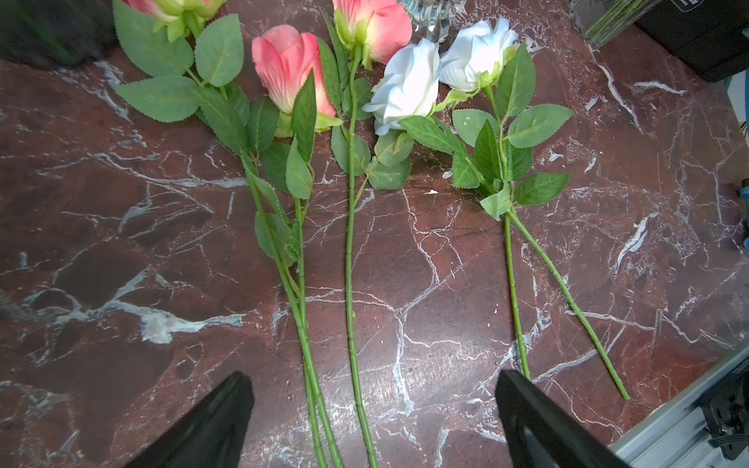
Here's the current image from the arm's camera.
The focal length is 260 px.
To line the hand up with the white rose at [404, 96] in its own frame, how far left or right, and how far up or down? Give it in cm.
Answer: In the tool frame, pointing the fingers straight at the white rose at [404, 96] calls for a shift of 2.4 cm right and 8.4 cm up.
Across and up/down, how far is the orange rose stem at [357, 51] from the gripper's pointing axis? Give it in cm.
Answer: The gripper should go 1.5 cm left and 11.9 cm up.
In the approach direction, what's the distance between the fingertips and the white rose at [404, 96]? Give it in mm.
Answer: About 172 mm.
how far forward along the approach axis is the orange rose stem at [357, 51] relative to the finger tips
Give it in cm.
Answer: 22.9 cm.
